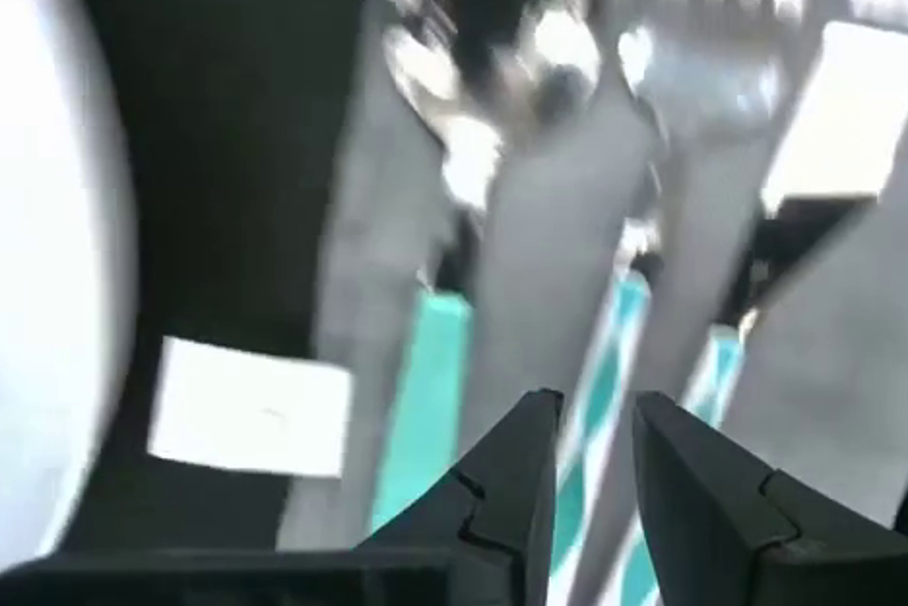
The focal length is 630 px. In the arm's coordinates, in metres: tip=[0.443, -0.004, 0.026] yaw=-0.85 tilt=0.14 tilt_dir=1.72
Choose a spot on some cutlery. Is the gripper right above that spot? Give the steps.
Cutlery: pixel (612, 331)
Going straight down, the gripper lands at: (614, 377)
Gap right in the image ≈ -0.001 m
Gap up in the image ≈ 0.010 m
Image right, in the arm's axes = (cos(yaw), sin(yaw)) = (cos(-0.85), sin(-0.85)) = (0.660, -0.751)
Image up, in the arm's axes = (-sin(yaw), cos(yaw)) = (0.751, 0.660)
Move = gap right · image right + gap up · image up = -0.001 · (0.660, -0.751) + 0.010 · (0.751, 0.660) = (0.007, 0.007) m
New position = tip + move = (0.443, -0.004) + (0.007, 0.007) = (0.450, 0.003) m
Distance to move = √(0.007² + 0.007²) = 0.010 m
Lined up (within 0.02 m)? 0.010 < 0.02, so yes
